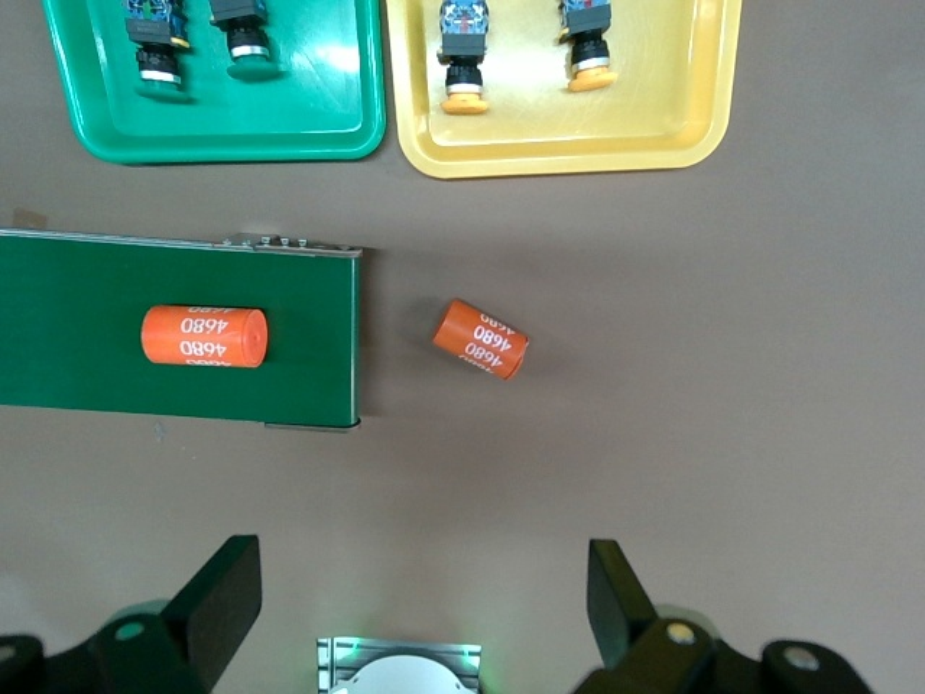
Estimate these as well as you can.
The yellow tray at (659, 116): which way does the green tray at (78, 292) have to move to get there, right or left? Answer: right
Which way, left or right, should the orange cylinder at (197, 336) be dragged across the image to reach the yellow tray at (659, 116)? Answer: right
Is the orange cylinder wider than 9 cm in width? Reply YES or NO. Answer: NO
